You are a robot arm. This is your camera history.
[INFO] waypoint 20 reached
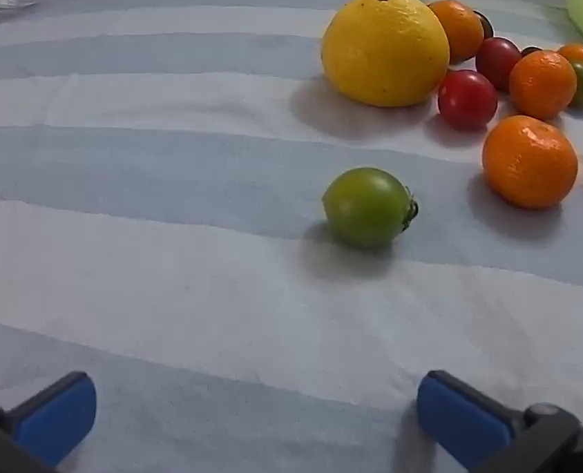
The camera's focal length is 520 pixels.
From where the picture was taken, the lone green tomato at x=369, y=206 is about 194mm away.
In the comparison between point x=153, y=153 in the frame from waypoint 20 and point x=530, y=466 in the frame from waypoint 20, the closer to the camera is point x=530, y=466 in the frame from waypoint 20.
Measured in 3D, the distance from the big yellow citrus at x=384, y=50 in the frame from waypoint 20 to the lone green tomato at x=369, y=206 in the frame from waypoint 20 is 99mm.
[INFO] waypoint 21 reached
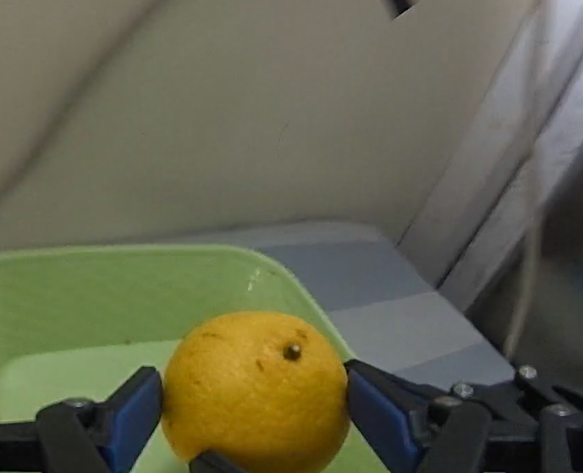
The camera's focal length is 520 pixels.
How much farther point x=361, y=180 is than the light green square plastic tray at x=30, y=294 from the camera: 218mm.
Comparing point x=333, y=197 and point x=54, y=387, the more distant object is point x=333, y=197.
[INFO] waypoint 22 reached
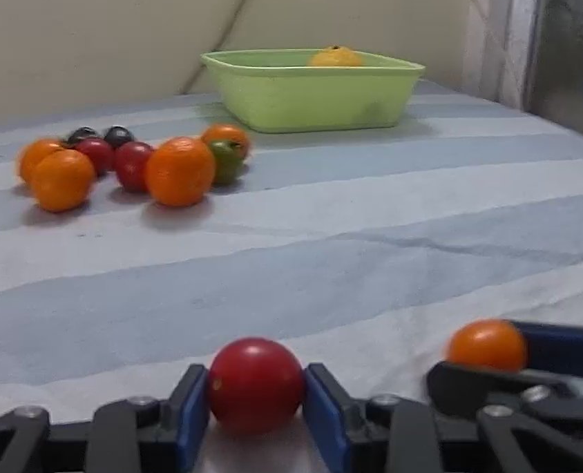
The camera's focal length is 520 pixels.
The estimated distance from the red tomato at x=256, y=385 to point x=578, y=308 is 171mm.
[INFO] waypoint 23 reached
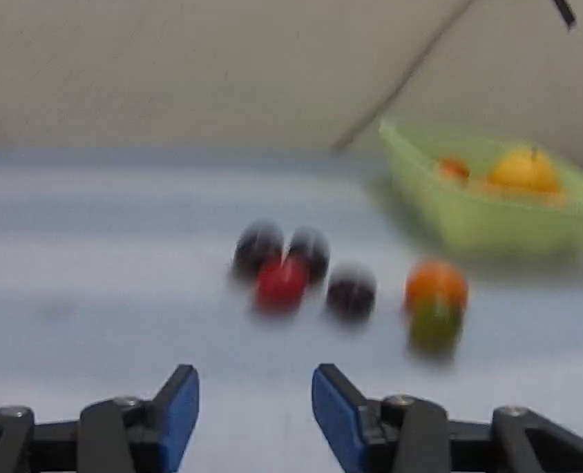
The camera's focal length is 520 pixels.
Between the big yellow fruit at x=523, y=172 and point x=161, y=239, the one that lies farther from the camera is the big yellow fruit at x=523, y=172.
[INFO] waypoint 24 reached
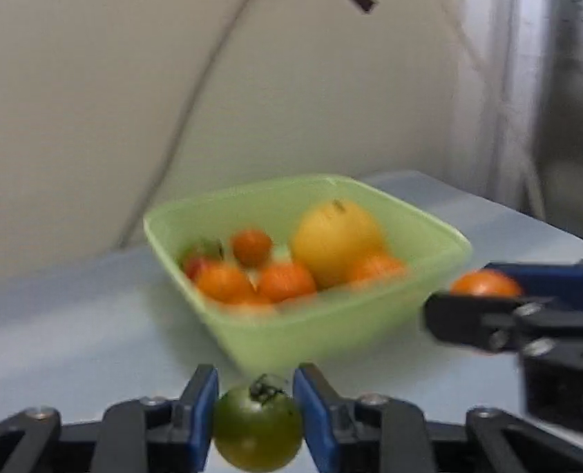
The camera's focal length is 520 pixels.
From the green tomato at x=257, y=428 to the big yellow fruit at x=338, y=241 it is 204mm.
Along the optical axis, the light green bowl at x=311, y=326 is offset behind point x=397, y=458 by 178mm.
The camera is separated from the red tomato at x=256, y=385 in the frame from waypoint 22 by 131mm.
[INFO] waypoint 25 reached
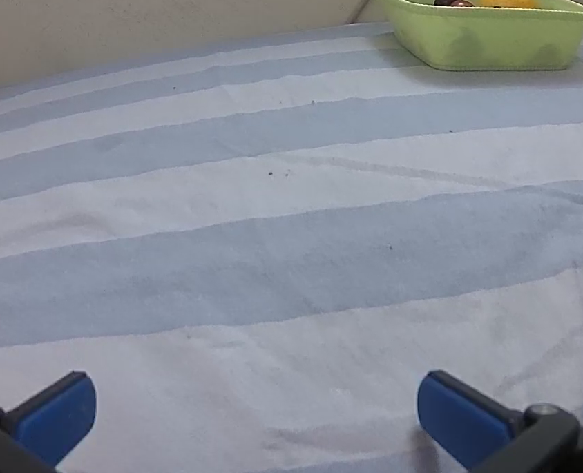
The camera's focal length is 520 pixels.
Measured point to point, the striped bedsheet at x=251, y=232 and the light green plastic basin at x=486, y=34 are 257mm apart.
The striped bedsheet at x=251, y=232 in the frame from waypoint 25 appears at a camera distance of 233mm.
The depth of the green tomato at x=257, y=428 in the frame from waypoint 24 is 129mm.
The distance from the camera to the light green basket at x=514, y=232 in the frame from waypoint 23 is 332mm.
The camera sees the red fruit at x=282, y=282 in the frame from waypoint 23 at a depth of 258mm.
